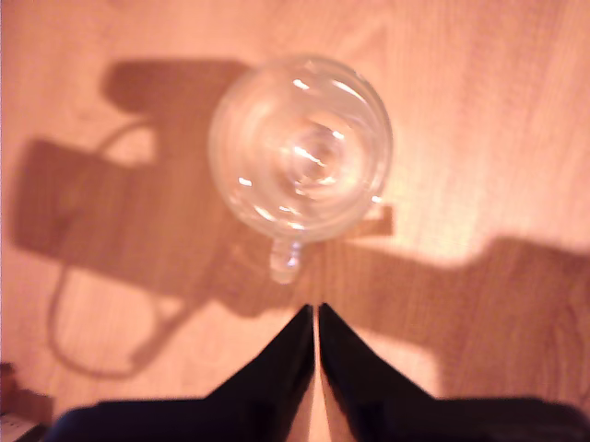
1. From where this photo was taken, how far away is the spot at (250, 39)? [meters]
It's roughly 0.252 meters from the lens.
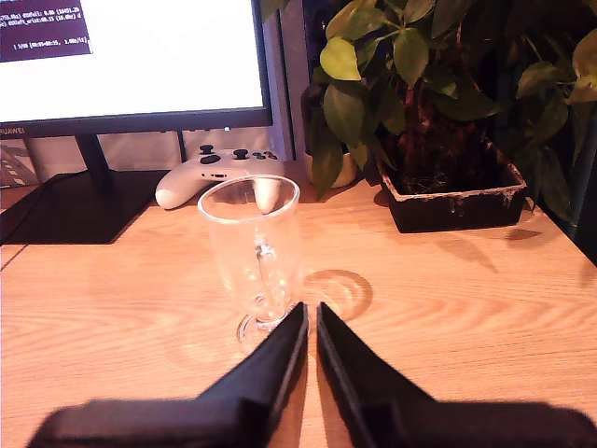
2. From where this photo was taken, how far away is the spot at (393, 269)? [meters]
It's roughly 0.366 meters from the lens.
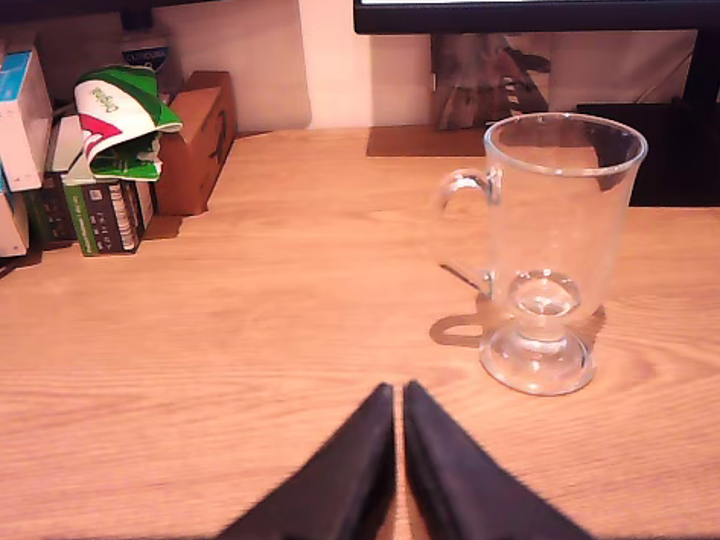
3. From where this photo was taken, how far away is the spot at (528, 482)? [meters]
It's roughly 0.271 meters from the lens.
